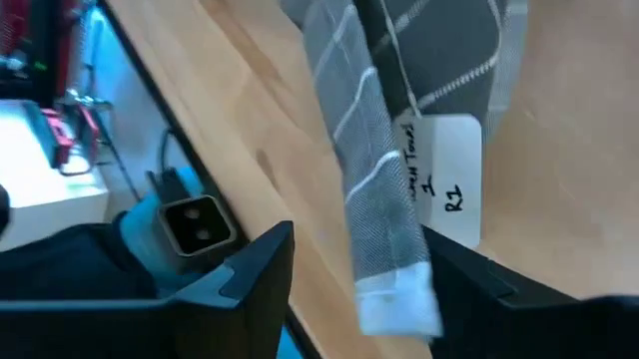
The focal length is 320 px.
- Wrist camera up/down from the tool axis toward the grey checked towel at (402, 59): up
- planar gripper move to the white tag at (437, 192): 4.0 centimeters right; 0.3 centimeters up
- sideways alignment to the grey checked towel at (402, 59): 2.2 centimeters right
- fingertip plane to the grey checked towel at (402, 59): 3.9 centimeters
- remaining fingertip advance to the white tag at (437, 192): 3.0 centimeters
